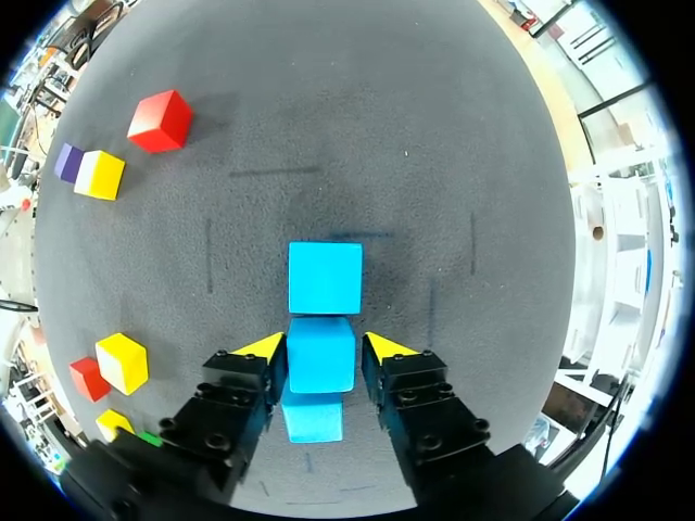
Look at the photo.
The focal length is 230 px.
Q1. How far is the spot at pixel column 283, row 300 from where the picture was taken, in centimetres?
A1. 12 centimetres.

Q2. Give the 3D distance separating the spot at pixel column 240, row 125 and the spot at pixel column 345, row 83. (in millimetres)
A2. 74 millimetres.

